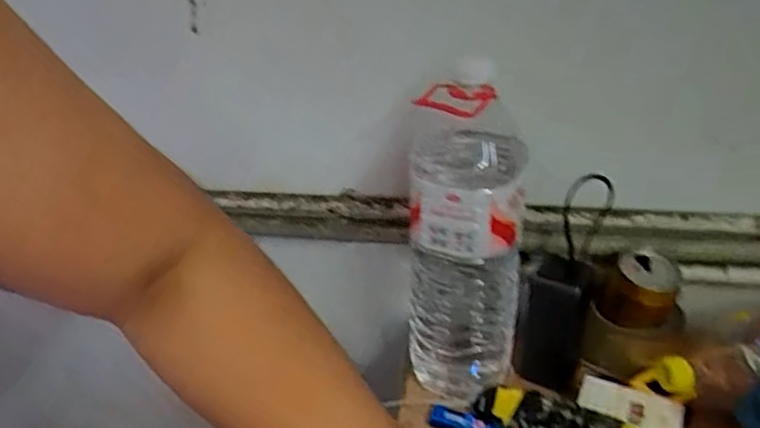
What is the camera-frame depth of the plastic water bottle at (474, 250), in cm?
57.0
